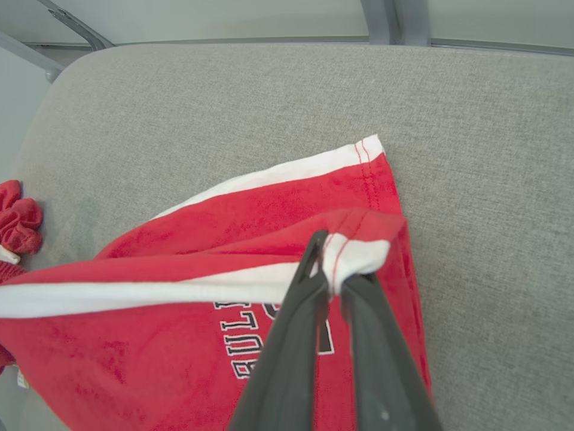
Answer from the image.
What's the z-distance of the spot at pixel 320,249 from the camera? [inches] I'd estimate 3.7 inches.
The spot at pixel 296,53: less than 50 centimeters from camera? Yes.
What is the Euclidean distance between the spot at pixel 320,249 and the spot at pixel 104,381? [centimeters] Around 18.5 centimeters.
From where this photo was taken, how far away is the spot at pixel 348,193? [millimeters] Looks like 180 millimeters.
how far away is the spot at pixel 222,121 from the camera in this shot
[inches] The spot at pixel 222,121 sits about 10.4 inches away.
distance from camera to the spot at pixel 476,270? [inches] It's roughly 5.7 inches from the lens.
